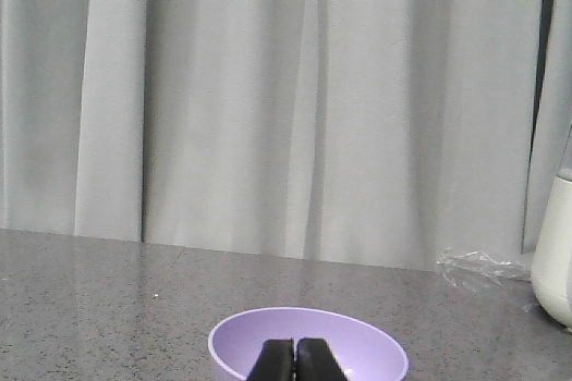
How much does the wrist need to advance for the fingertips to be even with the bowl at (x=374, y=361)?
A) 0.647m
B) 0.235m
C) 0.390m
B
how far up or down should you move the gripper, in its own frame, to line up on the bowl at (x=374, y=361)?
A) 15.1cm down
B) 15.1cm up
A
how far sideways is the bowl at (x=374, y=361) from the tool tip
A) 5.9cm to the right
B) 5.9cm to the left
A
